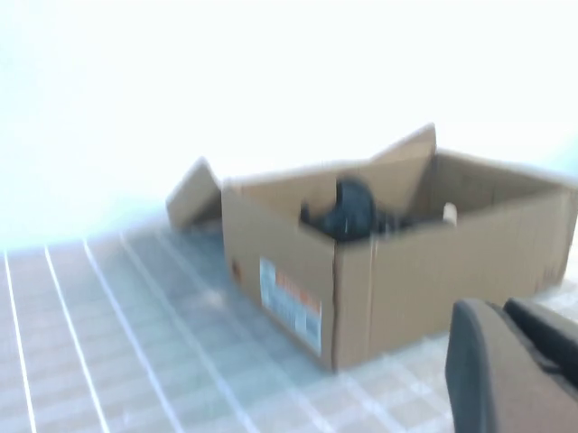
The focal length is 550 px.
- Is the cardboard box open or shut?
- Open at the top
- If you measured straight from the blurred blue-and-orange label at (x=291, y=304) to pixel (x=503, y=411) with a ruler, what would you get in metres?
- Approx. 0.438 m
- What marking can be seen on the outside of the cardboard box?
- There is a blurry label with pale blue and orange-red areas on its side.
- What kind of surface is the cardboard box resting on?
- It is resting on a flat, pale greyish surface marked with light lines.
